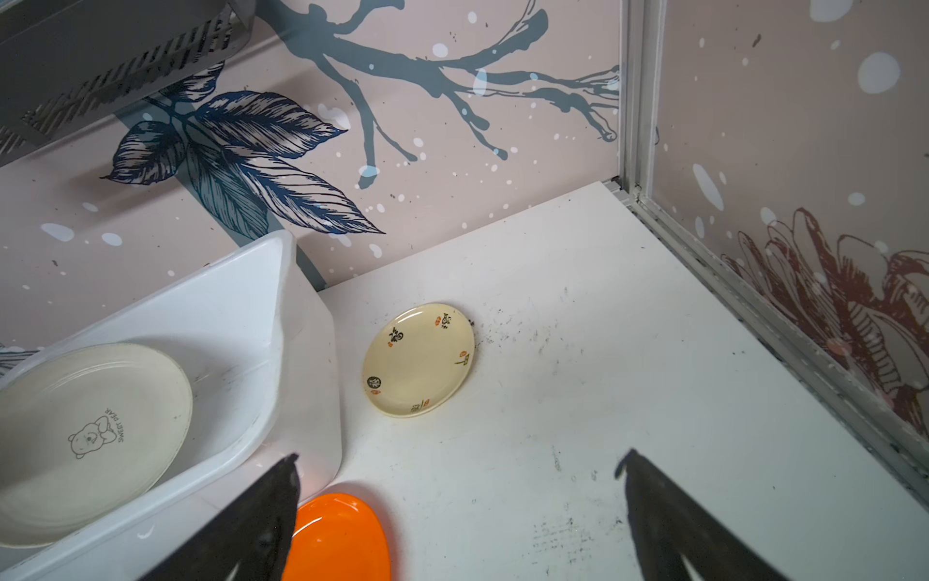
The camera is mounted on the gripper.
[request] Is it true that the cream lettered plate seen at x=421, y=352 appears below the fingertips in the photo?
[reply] No.
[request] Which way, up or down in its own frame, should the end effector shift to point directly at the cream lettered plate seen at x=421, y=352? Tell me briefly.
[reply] You'd move down.
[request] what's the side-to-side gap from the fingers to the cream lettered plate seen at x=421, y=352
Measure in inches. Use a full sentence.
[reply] For the fingers to line up with the cream lettered plate seen at x=421, y=352, the hand should shift 2 inches left.
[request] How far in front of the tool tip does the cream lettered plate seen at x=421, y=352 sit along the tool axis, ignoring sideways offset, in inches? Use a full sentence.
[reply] Along where the gripper points, the separation between its tips and the cream lettered plate seen at x=421, y=352 is 11 inches.
